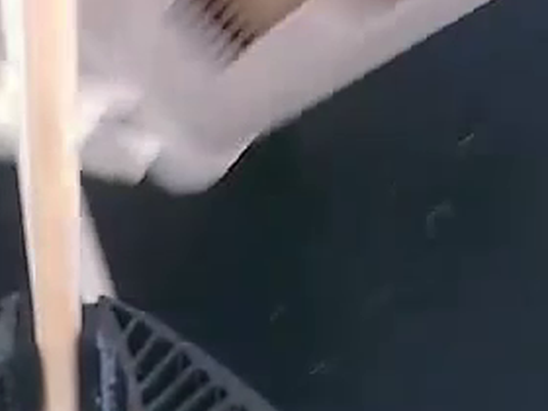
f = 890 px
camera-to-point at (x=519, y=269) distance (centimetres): 34.6
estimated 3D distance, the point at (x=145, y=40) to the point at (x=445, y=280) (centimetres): 14.5
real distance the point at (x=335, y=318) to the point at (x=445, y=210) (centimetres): 6.4
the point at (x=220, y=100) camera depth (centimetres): 25.8
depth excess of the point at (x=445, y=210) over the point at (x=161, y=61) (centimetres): 8.2
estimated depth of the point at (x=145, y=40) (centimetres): 25.0
